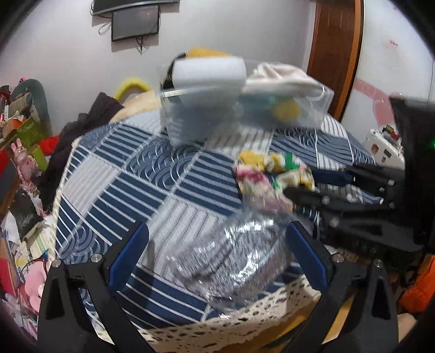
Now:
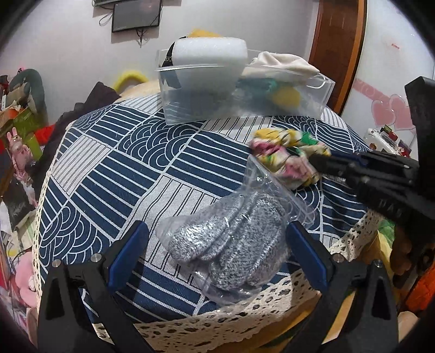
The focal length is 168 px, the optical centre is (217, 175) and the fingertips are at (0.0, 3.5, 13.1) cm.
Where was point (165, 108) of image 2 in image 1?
[169, 127]
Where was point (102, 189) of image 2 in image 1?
[113, 210]
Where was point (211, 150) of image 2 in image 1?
[214, 170]
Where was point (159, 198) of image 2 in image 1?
[167, 218]
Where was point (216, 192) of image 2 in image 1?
[219, 212]
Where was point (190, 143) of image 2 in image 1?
[194, 163]
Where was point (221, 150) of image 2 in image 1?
[223, 171]
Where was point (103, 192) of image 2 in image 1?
[115, 213]
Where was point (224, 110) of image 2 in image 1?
[225, 127]
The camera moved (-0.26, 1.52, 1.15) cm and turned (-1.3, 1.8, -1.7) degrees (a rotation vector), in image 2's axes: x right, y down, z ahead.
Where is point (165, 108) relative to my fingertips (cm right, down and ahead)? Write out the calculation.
In image 1: (169, 127)
Lens distortion: too large to triangulate
Depth by eye ≈ 16.8 cm
Right of the camera ≈ -5.7 cm
Down from the camera ≈ -7.4 cm
From the fingertips = (right, down, depth) − fingertips = (-5.7, -7.4, 16.8) − (0.0, 3.5, 13.1) = (-5.7, -10.9, 3.7) cm
Would the fingertips close on that exact spot? no
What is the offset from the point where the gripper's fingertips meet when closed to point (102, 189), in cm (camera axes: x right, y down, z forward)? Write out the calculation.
In image 1: (113, 210)
Lens distortion: too large to triangulate
Depth by eye ≈ 12.5 cm
Right of the camera ≈ -10.5 cm
Down from the camera ≈ 1.2 cm
From the fingertips = (right, down, depth) − fingertips = (-10.5, 1.2, 12.5) − (0.0, 3.5, 13.1) = (-10.5, -2.3, -0.6) cm
Would the fingertips close on that exact spot? no
